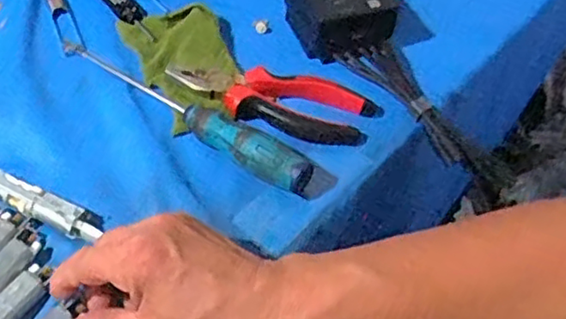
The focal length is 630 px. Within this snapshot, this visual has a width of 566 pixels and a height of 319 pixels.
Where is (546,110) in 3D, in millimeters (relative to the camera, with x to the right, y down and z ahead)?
(404, -77, 1005)

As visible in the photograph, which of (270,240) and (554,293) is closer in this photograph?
(554,293)

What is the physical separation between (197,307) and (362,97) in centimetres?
24.1

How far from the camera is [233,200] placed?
0.446 m

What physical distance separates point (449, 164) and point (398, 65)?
95 mm

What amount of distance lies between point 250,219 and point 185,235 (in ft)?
0.311

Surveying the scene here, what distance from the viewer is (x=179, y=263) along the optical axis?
334 millimetres

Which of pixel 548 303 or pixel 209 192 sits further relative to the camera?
pixel 209 192

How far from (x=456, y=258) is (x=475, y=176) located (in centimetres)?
15.4

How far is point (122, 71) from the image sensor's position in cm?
51.2

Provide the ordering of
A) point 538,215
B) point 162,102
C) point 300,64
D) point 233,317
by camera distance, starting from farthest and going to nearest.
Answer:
point 300,64 → point 162,102 → point 538,215 → point 233,317

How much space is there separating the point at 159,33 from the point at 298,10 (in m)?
0.125

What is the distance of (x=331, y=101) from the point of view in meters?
0.508

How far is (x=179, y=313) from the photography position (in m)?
0.330

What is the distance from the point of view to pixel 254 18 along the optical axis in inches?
22.42

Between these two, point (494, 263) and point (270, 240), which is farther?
point (270, 240)

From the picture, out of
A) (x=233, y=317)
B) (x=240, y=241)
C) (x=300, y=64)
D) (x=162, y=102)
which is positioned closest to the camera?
(x=233, y=317)

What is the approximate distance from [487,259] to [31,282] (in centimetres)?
26.7

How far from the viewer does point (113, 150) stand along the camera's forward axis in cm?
46.8

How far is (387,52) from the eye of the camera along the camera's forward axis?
530mm

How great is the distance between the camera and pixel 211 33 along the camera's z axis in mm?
535

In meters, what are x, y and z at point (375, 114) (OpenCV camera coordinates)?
(0.073, -0.036, 0.509)

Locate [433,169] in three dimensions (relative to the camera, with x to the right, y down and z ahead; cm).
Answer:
(11.2, 0.7, 48.4)
